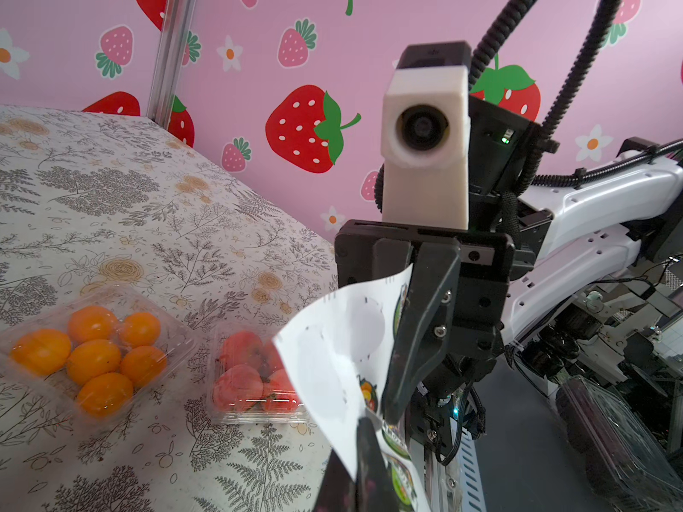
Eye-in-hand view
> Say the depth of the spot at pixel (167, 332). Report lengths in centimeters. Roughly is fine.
It's about 29 centimeters away.
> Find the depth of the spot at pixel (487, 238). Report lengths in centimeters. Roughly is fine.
That's 15 centimeters.
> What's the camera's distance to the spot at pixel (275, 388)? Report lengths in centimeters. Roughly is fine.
Somewhere near 27 centimeters.
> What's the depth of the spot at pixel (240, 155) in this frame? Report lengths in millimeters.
It's roughly 725 millimeters from the lens.
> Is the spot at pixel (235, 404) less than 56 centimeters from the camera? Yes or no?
yes
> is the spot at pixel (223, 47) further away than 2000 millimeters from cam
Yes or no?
no
